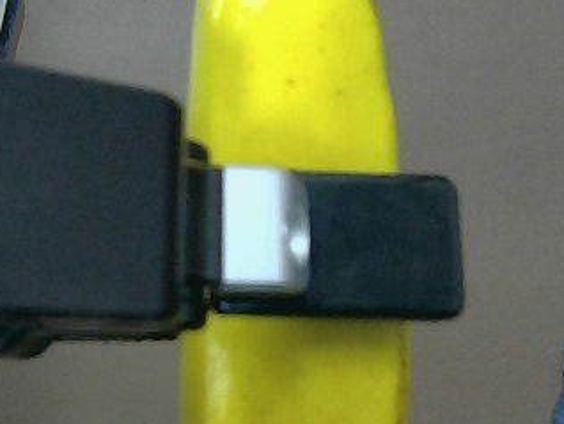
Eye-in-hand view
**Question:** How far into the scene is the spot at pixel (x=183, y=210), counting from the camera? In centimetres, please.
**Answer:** About 10 centimetres.

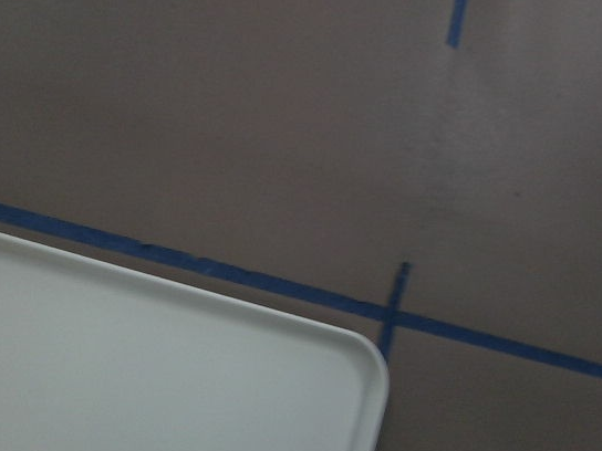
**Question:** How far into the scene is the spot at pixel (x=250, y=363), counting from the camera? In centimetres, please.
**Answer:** About 31 centimetres.

